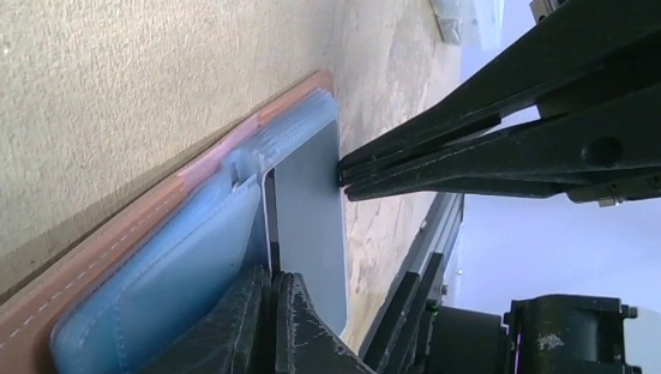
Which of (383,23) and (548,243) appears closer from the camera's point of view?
(383,23)

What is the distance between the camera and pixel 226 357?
8.1cm

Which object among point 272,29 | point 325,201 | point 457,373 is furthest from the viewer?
point 457,373

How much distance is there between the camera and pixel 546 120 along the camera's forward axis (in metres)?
0.14

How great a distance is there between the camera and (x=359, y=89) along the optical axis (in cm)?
24.5

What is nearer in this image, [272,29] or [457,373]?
[272,29]

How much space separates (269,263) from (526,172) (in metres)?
0.08

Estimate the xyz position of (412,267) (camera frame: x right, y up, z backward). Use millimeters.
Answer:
(64, -64, -416)

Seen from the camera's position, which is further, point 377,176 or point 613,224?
point 613,224

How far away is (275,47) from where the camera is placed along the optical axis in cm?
16.0

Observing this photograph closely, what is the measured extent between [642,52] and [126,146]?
122 millimetres

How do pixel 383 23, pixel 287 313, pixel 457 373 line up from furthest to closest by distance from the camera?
1. pixel 457 373
2. pixel 383 23
3. pixel 287 313

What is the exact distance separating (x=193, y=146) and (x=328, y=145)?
6.4cm

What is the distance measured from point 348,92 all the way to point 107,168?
0.15 meters

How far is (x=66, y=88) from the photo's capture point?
0.285 feet

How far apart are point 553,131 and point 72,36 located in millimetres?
118

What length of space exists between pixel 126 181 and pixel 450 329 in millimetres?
352

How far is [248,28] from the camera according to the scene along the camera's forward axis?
14.3 cm

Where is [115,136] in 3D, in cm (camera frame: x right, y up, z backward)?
(-4.2, 1.0, -9.9)

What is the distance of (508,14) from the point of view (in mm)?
591

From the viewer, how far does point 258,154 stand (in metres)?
0.14

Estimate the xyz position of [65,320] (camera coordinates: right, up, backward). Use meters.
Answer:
(-0.047, -0.024, -0.088)

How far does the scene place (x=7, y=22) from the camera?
2.96 inches
